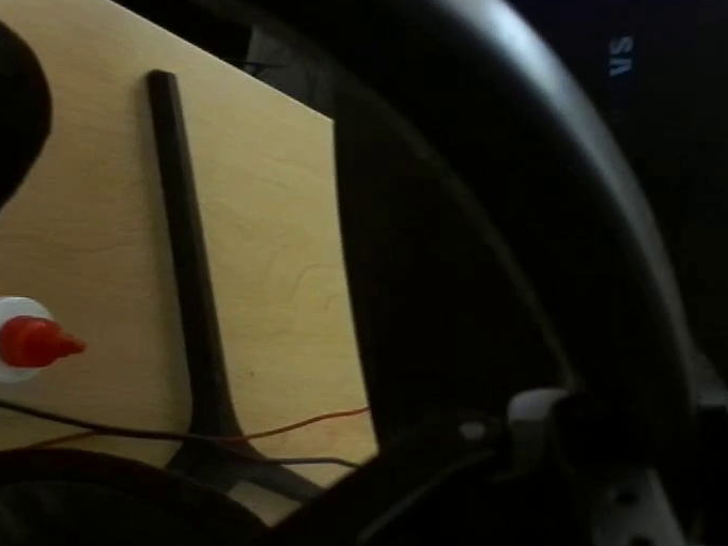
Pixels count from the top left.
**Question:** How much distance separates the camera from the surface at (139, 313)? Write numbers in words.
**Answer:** Fifty-six centimetres.

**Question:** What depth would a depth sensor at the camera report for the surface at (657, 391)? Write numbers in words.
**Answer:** Eleven centimetres.

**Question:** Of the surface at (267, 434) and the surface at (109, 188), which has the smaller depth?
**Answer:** The surface at (109, 188).

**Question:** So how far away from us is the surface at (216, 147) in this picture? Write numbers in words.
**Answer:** Sixty-two centimetres.

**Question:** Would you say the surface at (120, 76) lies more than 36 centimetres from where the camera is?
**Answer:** Yes.

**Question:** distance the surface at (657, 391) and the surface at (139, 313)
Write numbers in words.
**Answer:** Forty-nine centimetres.

